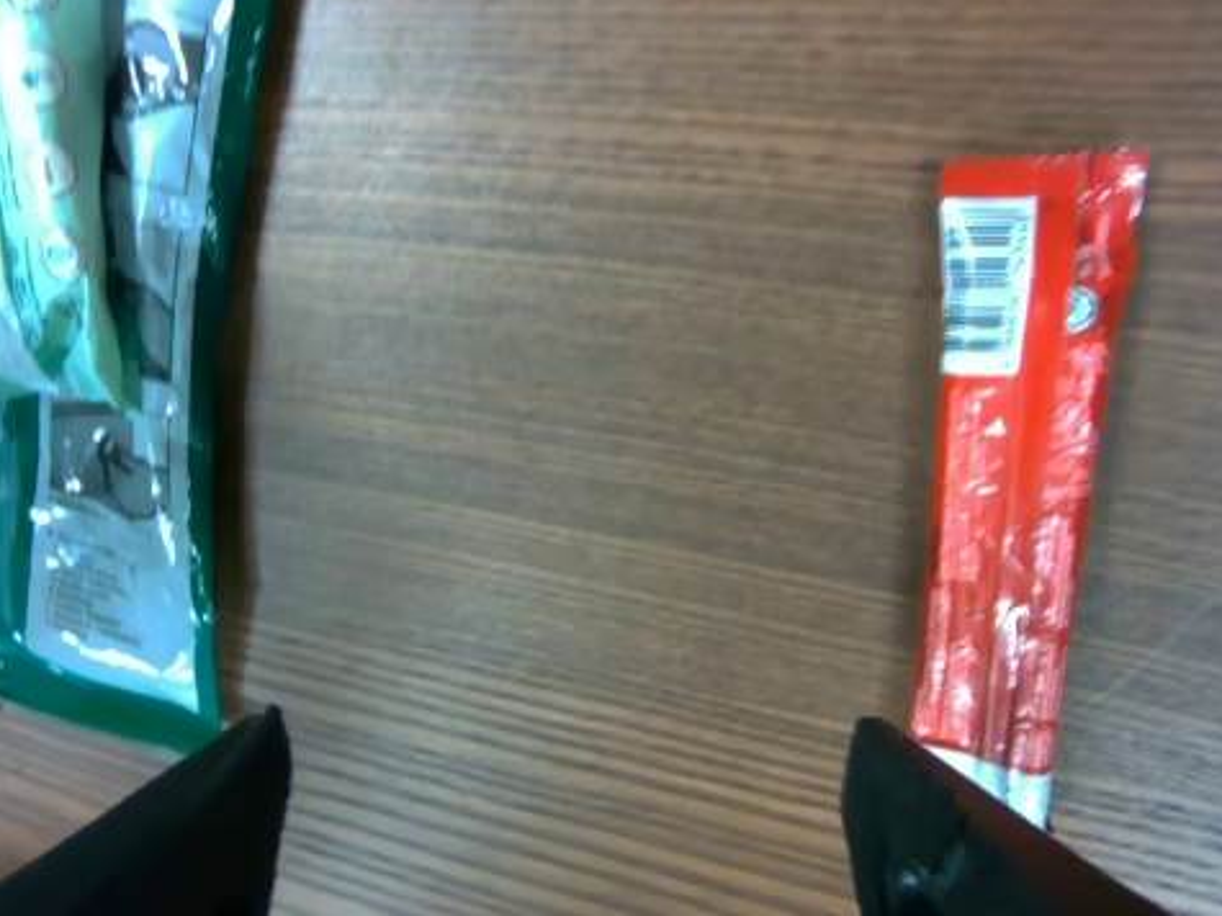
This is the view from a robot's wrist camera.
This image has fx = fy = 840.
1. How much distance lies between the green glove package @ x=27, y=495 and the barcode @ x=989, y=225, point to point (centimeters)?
Just about 26.0 centimeters.
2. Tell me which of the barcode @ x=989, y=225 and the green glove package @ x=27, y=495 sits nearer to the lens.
It's the barcode.
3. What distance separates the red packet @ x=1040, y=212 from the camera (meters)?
About 0.150 meters from the camera.
